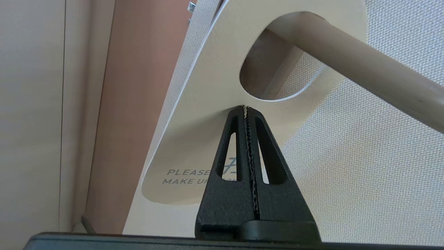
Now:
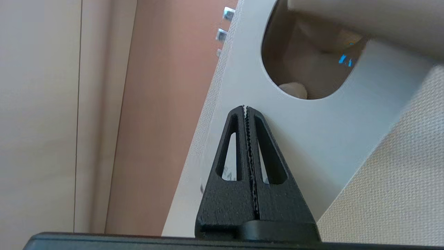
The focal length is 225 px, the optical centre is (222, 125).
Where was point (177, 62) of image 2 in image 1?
[159, 30]
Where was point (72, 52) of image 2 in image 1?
[57, 12]
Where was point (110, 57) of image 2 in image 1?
[94, 20]
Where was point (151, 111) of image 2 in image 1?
[133, 75]
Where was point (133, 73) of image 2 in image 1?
[117, 37]
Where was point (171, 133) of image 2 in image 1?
[152, 97]
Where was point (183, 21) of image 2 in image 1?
out of view
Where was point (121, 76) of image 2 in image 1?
[104, 40]
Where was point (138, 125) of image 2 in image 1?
[121, 88]
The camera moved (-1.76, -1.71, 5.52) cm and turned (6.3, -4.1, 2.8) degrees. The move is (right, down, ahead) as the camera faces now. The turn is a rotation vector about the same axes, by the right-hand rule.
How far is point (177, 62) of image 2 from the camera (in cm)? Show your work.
Match in image 1: (159, 30)
Lens distortion: small
Without the rotation = (159, 30) rotated by (-6.3, 4.1, -2.8) degrees = (174, 62)
Disparity in x = 174 - 177 = -3 px, too small to triangulate
Estimated depth ≈ 38.6 cm
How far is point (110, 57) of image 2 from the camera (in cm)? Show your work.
Match in image 1: (94, 20)
Lens distortion: small
Without the rotation = (94, 20) rotated by (-6.3, 4.1, -2.8) degrees = (115, 57)
Disparity in x = 115 - 110 = 5 px, too small to triangulate
Estimated depth ≈ 43.5 cm
